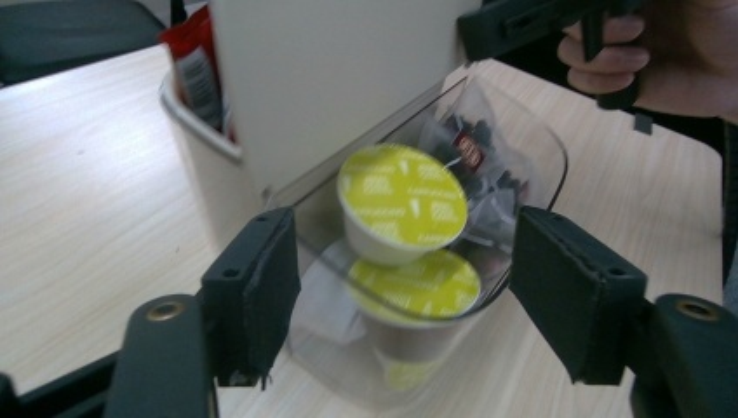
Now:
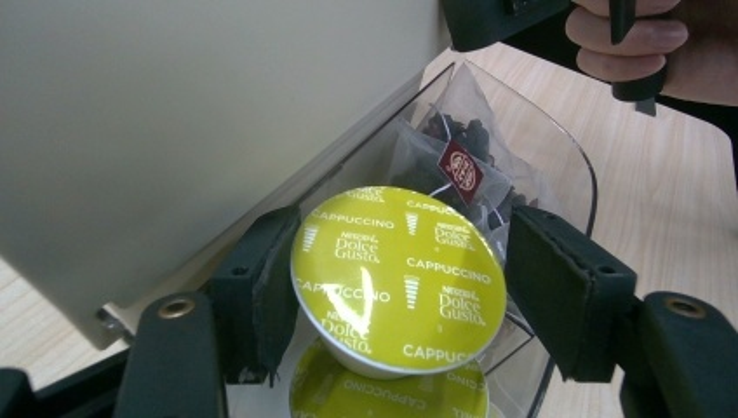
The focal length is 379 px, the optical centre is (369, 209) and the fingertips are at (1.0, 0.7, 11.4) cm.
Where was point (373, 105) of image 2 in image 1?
[406, 104]
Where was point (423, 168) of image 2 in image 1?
[442, 149]
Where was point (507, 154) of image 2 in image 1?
[505, 145]
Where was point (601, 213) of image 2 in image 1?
[594, 211]
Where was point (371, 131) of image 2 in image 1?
[405, 119]
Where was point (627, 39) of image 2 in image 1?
[600, 59]
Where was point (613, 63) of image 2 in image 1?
[593, 79]
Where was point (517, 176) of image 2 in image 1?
[512, 162]
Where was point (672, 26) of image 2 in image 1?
[638, 52]
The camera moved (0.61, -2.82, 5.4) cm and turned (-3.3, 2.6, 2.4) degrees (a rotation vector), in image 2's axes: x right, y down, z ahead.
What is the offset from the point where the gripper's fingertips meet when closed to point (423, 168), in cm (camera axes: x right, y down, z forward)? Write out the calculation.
Same point in image 1: (442, 149)
Lens distortion: small
Without the rotation = (442, 149) rotated by (3.3, -2.6, -2.4) degrees = (422, 124)
Disparity in y = 124 - 168 = -44 px
Pixels from centre = 124 - 209 = -85 px
Depth = (focal length * move down - pixels from centre * move ahead) / disparity = (379 * (-2.82) - (-85) * 5.4) / (-44) = (-1068.78 - (-459)) / (-44) = -609.78 / (-44) = 13.9 cm
Right of the camera = (x - centre x) * depth / focal length = (423 - 369) * 13.9 / 379 = 2.0 cm
Down from the camera = (y - centre y) * depth / focal length = (168 - 209) * 13.9 / 379 = -1.5 cm
From the fingertips = (right, down, depth) - fingertips = (2.0, -1.5, 13.9) - (1.0, 0.7, 11.4) = (1.0, -2.2, 2.5) cm
Between the fingers? no
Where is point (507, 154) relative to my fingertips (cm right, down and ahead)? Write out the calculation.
Same point in image 1: (505, 145)
Lens distortion: small
Without the rotation = (505, 145) rotated by (3.3, -2.6, -2.4) degrees = (484, 118)
Disparity in y = 118 - 154 = -36 px
Pixels from centre = 118 - 209 = -91 px
Depth = (focal length * move down - pixels from centre * move ahead) / disparity = (379 * (-2.82) - (-91) * 5.4) / (-36) = (-1068.78 - (-491.4)) / (-36) = -577.38 / (-36) = 16.0 cm
Right of the camera = (x - centre x) * depth / focal length = (507 - 369) * 16.0 / 379 = 5.8 cm
Down from the camera = (y - centre y) * depth / focal length = (154 - 209) * 16.0 / 379 = -2.3 cm
From the fingertips = (right, down, depth) - fingertips = (5.8, -2.3, 16.0) - (1.0, 0.7, 11.4) = (4.8, -3.0, 4.6) cm
Between the fingers? no
